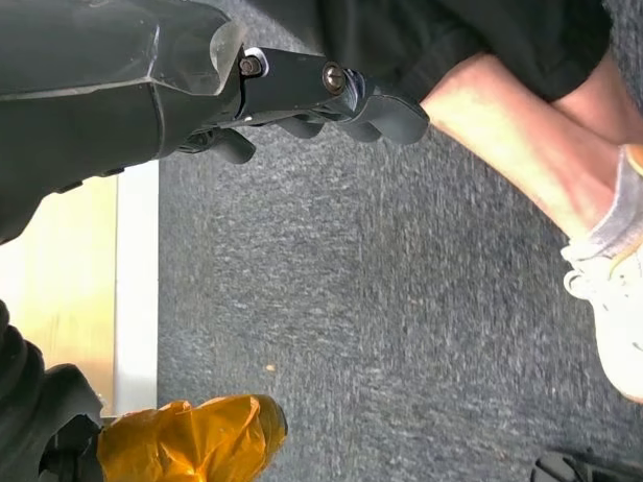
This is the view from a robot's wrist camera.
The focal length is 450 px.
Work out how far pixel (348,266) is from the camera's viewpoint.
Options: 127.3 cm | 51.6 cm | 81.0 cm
81.0 cm
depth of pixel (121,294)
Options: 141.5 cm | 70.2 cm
141.5 cm
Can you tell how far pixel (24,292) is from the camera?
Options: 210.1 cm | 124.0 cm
124.0 cm
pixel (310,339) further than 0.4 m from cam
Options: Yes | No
Yes
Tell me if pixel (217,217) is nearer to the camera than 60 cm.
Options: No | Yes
No
